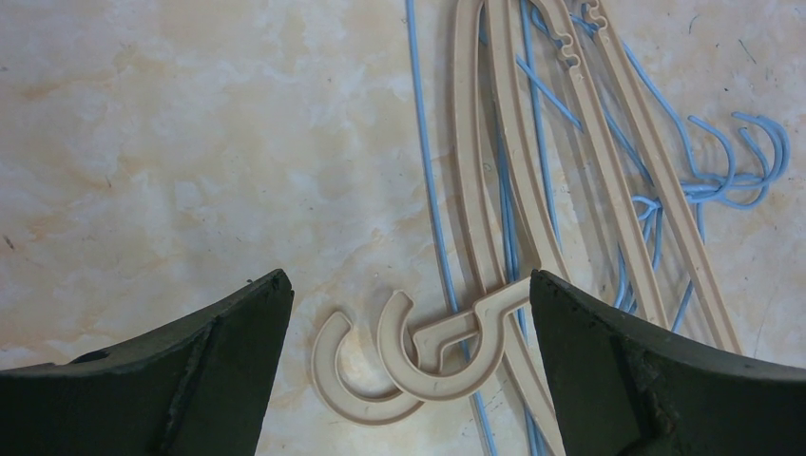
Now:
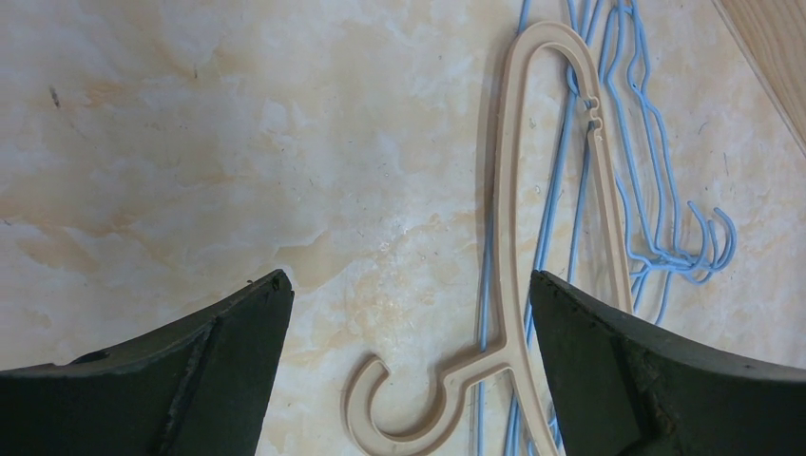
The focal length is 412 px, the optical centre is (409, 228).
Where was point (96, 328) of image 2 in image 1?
hidden
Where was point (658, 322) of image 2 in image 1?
[708, 263]
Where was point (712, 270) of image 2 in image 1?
[766, 183]
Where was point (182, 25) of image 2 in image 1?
[86, 148]
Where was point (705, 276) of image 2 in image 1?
[759, 194]
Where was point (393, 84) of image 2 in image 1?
[289, 123]
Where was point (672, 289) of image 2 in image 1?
[711, 220]
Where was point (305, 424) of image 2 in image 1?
out of view
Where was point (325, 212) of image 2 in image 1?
[261, 262]
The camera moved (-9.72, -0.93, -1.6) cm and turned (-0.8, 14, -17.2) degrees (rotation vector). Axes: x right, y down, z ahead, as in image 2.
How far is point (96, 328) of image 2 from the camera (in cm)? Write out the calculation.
Same point in image 1: hidden, so can't triangulate
Depth ~ 18.6 cm
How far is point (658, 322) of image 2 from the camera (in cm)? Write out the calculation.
Same point in image 1: (708, 263)
Lens distortion: small
Without the rotation = (708, 263) rotated by (0.8, -14, 17.2) degrees = (557, 315)
Parallax in x = 557 - 658 = -101 px
Pixels from centre = 557 - 409 = 148 px
Depth = (focal length * move right - pixels from centre * move ahead) / parallax = (412 * (-9.72) - 148 * (-1.6)) / (-101) = (-4004.64 - (-236.8)) / (-101) = -3767.84 / (-101) = 37.3 cm
